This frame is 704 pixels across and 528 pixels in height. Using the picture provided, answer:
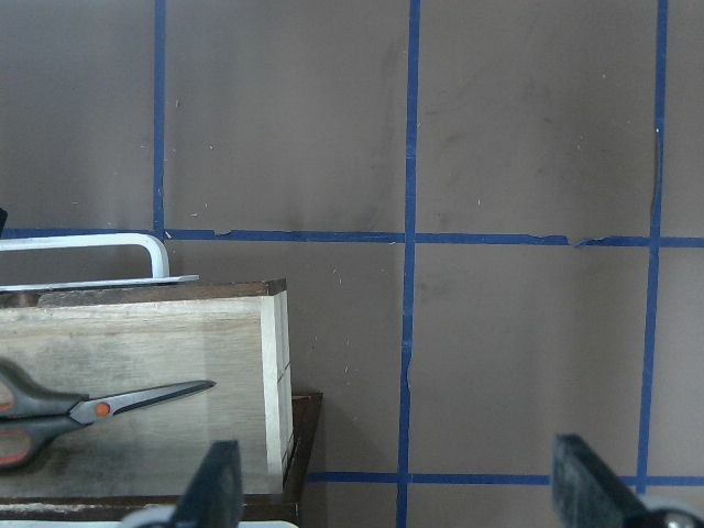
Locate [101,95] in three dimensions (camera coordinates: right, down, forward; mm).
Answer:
(-242, -164, 490)

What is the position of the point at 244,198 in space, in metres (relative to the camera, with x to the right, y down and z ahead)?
(-0.105, -0.065, 0.496)

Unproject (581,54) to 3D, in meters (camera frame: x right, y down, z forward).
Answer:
(0.218, -0.202, 0.487)

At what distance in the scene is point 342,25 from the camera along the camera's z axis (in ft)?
1.591

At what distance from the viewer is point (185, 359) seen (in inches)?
14.93

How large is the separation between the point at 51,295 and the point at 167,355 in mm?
97

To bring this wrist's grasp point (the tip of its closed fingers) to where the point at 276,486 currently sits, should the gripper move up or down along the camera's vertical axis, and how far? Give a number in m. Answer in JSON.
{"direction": "down", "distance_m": 0.084}

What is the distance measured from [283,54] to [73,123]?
0.701ft

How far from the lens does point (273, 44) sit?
486 mm

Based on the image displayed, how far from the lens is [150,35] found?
0.486 m

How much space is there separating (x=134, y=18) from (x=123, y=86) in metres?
0.065

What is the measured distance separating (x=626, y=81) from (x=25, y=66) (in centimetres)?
57.7

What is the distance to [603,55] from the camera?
19.16 inches

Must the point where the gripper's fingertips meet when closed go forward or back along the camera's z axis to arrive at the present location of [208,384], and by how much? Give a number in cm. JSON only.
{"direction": "forward", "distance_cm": 21.7}

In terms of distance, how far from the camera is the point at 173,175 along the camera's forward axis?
1.623 ft

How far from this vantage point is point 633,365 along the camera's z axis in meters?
0.506

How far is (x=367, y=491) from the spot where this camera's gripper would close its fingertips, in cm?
39.3

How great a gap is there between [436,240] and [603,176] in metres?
0.173

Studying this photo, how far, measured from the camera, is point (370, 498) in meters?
0.515

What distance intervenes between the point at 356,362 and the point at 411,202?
166 mm

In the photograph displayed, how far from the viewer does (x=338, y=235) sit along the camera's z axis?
0.498 m

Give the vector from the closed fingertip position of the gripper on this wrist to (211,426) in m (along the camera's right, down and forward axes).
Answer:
(-0.117, 0.061, 0.218)
